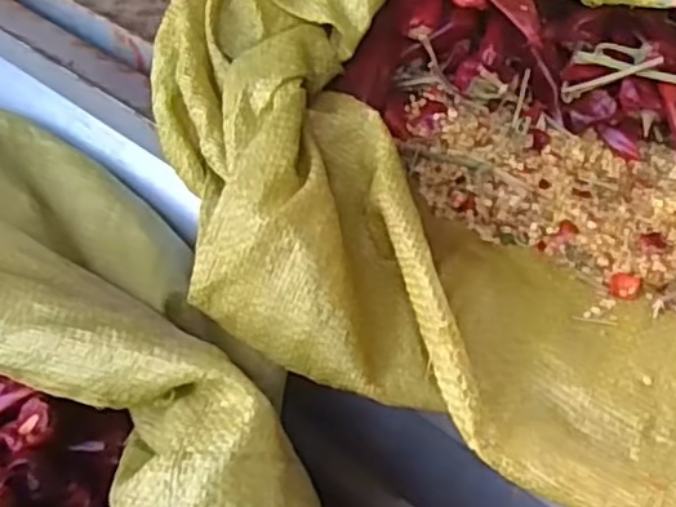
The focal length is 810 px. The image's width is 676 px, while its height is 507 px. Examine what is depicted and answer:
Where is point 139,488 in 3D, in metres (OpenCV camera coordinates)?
(-0.082, 0.097, 0.351)

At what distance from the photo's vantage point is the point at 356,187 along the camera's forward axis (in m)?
0.408

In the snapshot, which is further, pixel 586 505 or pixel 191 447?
pixel 191 447

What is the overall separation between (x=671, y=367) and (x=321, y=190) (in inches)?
6.77

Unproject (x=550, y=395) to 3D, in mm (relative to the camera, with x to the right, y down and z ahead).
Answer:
(92, 61, 352)

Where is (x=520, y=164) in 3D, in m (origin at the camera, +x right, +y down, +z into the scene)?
(0.101, -0.049, 0.440)

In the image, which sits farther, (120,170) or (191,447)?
(120,170)

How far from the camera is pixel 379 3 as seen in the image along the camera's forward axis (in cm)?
44.0

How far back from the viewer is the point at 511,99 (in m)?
0.464

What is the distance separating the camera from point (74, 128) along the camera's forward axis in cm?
65.1

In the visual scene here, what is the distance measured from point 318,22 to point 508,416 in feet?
0.751

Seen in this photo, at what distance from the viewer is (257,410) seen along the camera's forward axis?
1.124ft

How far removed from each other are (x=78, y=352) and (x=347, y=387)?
124 millimetres

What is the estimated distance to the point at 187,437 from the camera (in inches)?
13.83

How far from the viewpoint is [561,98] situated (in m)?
0.467

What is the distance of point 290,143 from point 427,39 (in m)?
0.131

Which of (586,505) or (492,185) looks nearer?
(586,505)

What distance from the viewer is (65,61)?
57.5 cm

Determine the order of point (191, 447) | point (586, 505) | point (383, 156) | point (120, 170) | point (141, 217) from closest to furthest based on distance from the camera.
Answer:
point (586, 505), point (191, 447), point (383, 156), point (141, 217), point (120, 170)

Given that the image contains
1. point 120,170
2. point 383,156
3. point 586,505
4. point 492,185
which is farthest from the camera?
point 120,170

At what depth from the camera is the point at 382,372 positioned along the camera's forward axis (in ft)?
1.209

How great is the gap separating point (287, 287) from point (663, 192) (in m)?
0.219

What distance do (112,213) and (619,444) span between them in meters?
0.350
